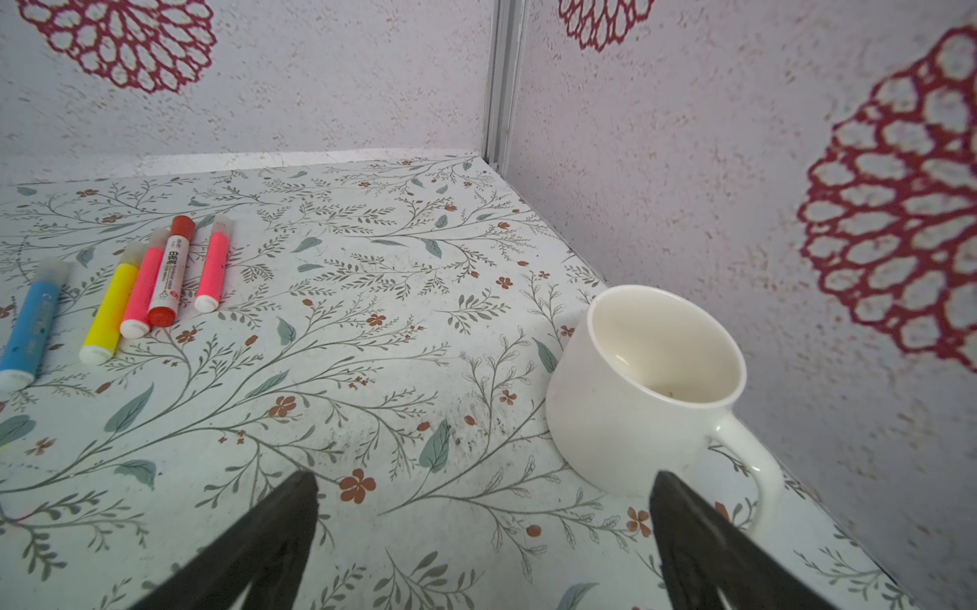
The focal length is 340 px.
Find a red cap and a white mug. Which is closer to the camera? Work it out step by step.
Red cap: at (184, 227), depth: about 33.6 cm
White mug: at (629, 430), depth: about 16.9 cm
Depths: 16.9 < 33.6
Closer to the camera: white mug
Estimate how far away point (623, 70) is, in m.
0.362
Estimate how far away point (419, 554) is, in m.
0.177
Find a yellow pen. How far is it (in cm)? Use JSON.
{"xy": [99, 344], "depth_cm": 23.4}
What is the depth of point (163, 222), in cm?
36.0
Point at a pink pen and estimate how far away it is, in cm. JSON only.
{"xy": [134, 327], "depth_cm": 24.9}
